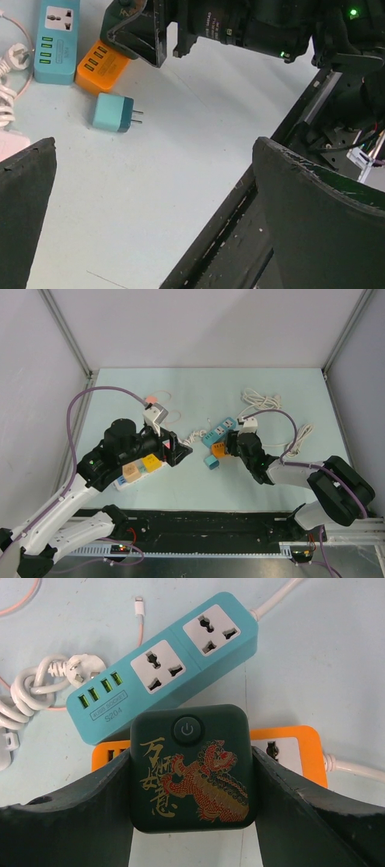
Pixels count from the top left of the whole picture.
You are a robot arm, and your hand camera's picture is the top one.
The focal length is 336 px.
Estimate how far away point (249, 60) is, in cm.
53.5
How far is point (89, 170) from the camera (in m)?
0.401
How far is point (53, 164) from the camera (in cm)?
14.5
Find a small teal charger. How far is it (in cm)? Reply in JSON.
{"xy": [114, 113], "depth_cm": 40.7}
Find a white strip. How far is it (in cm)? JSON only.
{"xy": [5, 139], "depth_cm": 35.6}
